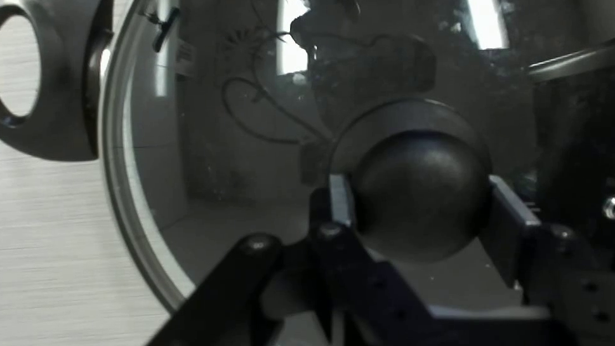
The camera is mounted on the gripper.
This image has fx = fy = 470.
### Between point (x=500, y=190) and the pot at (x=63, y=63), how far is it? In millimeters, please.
187 millimeters

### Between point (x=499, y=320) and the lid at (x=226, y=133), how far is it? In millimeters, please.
130 millimeters

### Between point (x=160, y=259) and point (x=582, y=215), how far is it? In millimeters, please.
181 millimeters

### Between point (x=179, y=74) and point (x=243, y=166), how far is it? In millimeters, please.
45 millimeters

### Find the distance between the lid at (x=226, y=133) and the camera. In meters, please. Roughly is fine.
0.19 meters

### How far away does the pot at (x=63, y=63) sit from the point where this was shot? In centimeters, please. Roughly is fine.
21 centimeters

